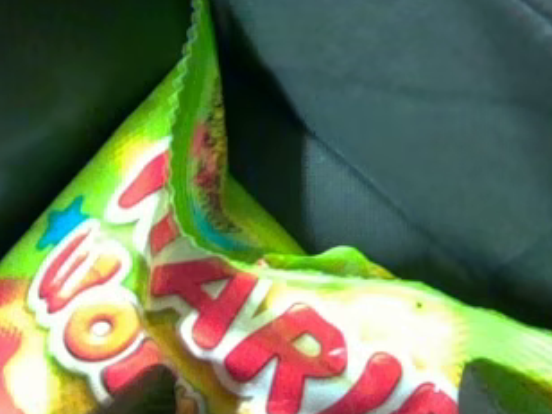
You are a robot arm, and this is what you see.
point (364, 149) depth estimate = 4 inches
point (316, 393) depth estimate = 4 inches
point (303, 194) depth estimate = 5 inches
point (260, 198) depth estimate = 5 inches
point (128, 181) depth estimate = 4 inches
